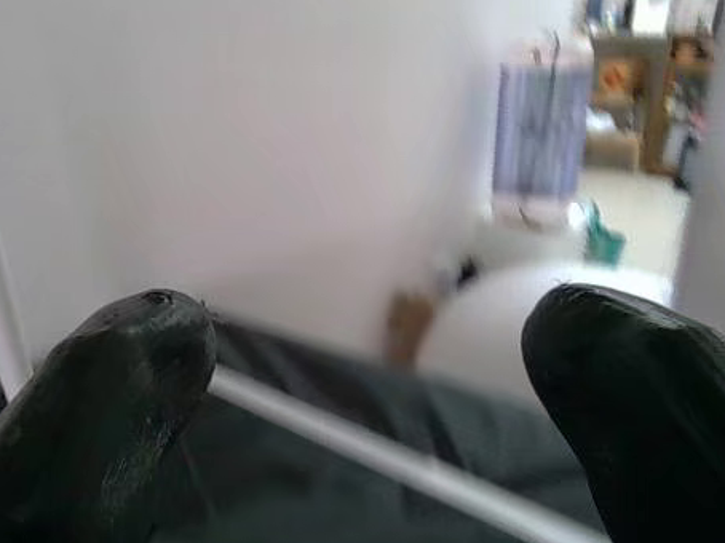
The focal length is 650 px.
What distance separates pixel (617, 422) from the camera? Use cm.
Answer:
8.1
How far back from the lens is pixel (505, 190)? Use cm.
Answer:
114.6
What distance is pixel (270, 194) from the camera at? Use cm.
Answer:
88.9
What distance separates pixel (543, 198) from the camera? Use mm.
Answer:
1111
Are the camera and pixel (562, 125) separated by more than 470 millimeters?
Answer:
Yes
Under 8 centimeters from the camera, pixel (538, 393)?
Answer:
No
